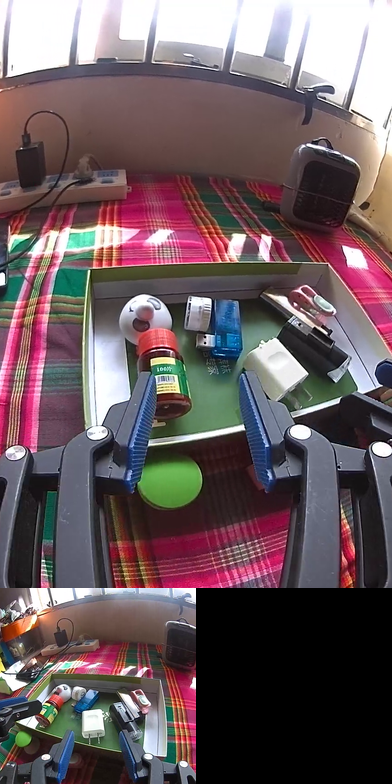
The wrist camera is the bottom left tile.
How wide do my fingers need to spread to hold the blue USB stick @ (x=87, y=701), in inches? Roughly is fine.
1 inch.

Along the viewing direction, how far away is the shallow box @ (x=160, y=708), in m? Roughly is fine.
0.18 metres.

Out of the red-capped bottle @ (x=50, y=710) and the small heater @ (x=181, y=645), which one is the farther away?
The small heater.

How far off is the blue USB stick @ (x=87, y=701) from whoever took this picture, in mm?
220 millimetres.

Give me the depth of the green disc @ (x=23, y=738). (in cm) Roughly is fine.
16 centimetres.

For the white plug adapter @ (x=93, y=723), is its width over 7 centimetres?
Nope.

